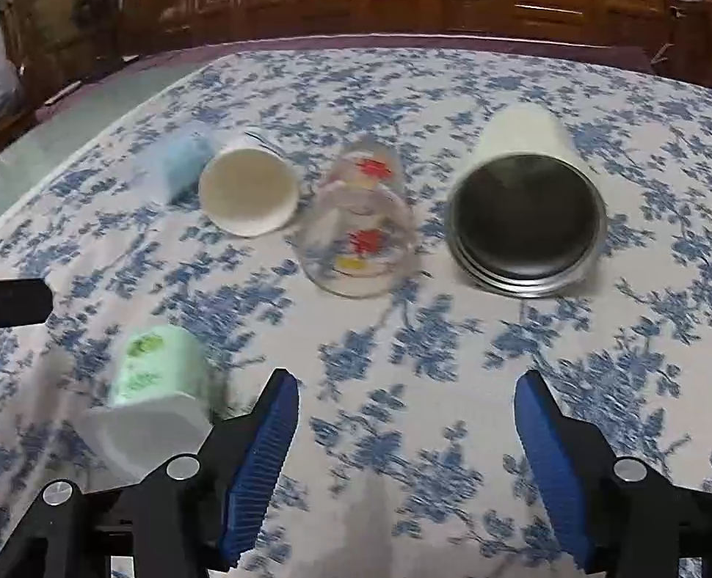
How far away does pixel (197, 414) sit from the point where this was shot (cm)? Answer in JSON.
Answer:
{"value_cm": 17.7}
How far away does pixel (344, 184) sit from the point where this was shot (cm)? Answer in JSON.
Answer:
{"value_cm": 25.2}
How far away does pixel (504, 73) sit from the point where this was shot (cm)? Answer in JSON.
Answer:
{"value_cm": 53.7}
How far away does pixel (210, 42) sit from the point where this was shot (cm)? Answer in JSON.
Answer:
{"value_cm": 150.1}
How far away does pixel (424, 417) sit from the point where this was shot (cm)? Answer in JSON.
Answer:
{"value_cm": 20.9}
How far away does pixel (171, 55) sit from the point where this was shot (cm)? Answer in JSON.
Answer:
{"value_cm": 148.7}
